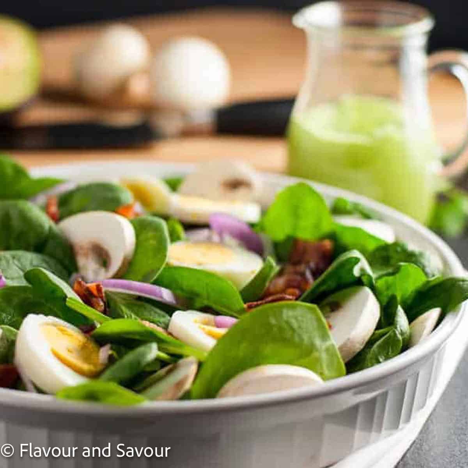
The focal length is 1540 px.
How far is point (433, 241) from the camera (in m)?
0.844
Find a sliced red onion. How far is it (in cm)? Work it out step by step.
Pixel: (139, 289)
Opposite edges: (102, 281), (175, 298)
Apparent size = √((175 - 102)² + (298 - 281)²) = 75 px
True size ≈ 3.6 cm
Distance = focal length · true size / apparent size = 1540 · 3.6 / 75 = 73.9 cm
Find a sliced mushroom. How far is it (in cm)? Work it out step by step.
Pixel: (269, 380)
Opposite edges: (219, 390), (319, 377)
Apparent size = √((319 - 219)² + (390 - 377)²) = 101 px
True size ≈ 4.3 cm
Distance = focal length · true size / apparent size = 1540 · 4.3 / 101 = 65.6 cm
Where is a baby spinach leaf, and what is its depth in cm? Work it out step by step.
Pixel: (272, 346)
Opposite edges: (203, 364), (328, 330)
Apparent size = √((328 - 203)² + (364 - 330)²) = 130 px
True size ≈ 5.6 cm
Distance = focal length · true size / apparent size = 1540 · 5.6 / 130 = 66.3 cm
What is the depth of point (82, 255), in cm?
81.2
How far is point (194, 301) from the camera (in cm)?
75.7
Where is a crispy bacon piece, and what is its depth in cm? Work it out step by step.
Pixel: (301, 268)
Opposite edges: (264, 298), (329, 240)
Apparent size = √((329 - 264)² + (298 - 240)²) = 87 px
True size ≈ 4.7 cm
Distance = focal length · true size / apparent size = 1540 · 4.7 / 87 = 83.2 cm
